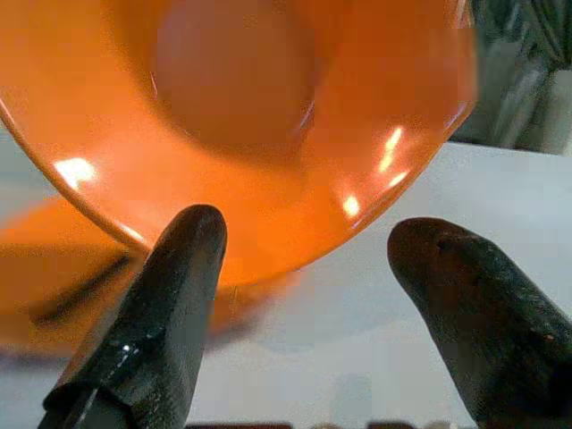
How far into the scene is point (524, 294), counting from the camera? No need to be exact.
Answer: Its depth is about 6 cm.
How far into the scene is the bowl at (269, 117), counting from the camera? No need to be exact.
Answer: Its depth is about 19 cm.
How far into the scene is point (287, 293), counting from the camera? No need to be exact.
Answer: Its depth is about 23 cm.
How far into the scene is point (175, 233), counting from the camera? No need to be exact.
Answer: Its depth is about 8 cm.
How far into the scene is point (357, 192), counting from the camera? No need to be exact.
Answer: Its depth is about 18 cm.
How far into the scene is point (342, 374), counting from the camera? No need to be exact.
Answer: Its depth is about 18 cm.
